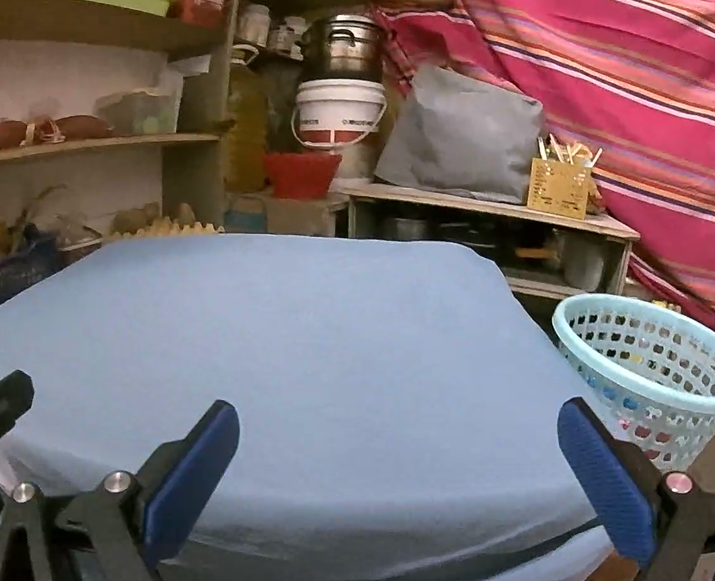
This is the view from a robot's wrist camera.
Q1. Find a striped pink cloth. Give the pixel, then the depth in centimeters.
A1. x=616, y=63, 89 centimeters

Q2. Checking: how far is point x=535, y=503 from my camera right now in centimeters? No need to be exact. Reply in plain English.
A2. Point x=535, y=503 sits 19 centimeters from the camera.

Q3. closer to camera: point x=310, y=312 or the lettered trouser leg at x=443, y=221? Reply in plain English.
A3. I can't tell, because I don't see any lettered trouser leg.

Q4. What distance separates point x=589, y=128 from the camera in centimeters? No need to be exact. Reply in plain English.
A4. The photo places point x=589, y=128 at a depth of 99 centimeters.

